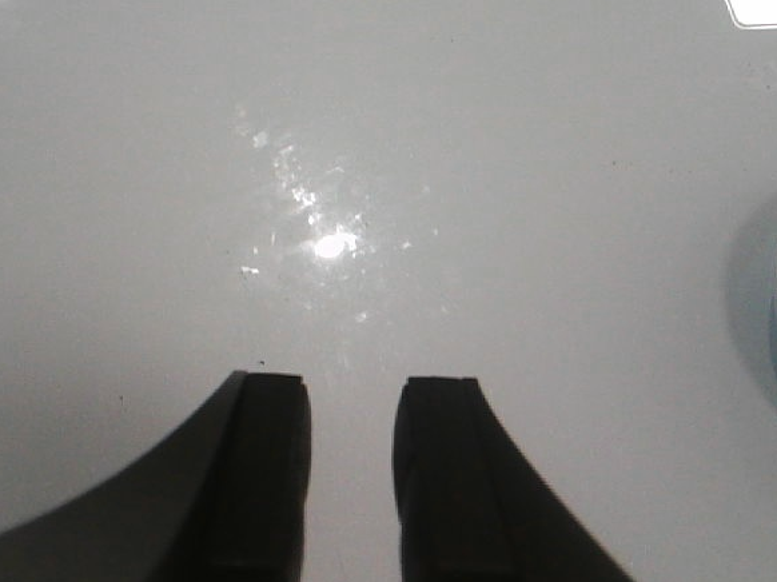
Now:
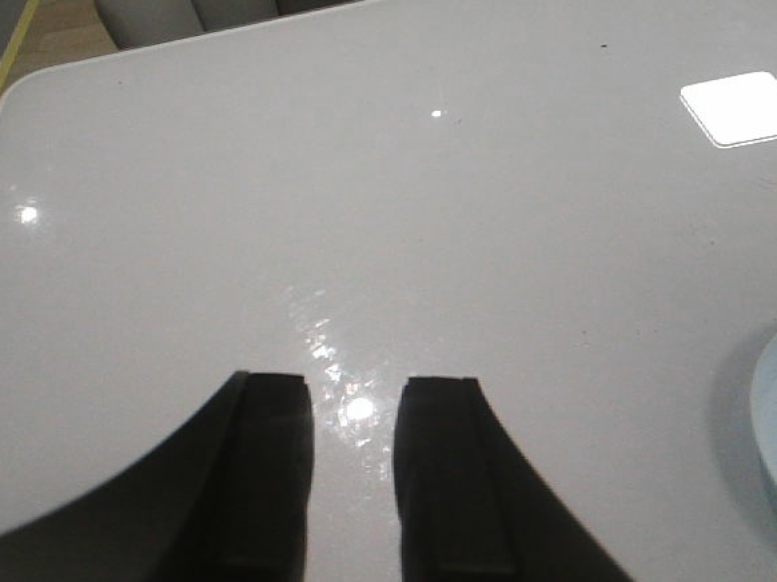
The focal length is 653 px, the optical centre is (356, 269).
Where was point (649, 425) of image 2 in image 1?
[665, 271]
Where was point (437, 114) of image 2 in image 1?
out of view
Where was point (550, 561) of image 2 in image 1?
on the gripper
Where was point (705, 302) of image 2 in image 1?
[749, 156]
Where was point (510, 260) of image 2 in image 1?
[548, 84]
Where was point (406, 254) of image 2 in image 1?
[434, 60]
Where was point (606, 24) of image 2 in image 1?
out of view
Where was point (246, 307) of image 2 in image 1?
[248, 94]
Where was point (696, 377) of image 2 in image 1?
[723, 230]
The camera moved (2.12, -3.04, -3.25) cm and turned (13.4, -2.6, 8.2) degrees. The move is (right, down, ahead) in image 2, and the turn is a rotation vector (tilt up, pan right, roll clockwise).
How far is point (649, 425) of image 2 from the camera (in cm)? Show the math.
Same point in image 1: (665, 271)
Lens distortion: small
Without the rotation = (665, 271) rotated by (-13.4, 2.6, -8.2) degrees = (717, 379)
Shift in x = 717 - 649 = 68 px
Pixels from centre = 717 - 356 = 361 px
Depth = (focal length × move right - pixels from centre × move ahead) / shift = (653 × 2.12 - 361 × (-3.25)) / 68 = (1384.36 - (-1173.25)) / 68 = 2557.61 / 68 = 37.6 cm
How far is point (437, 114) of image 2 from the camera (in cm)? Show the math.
Same point in image 1: out of view, so can't triangulate
Depth by eye ≈ 58.9 cm
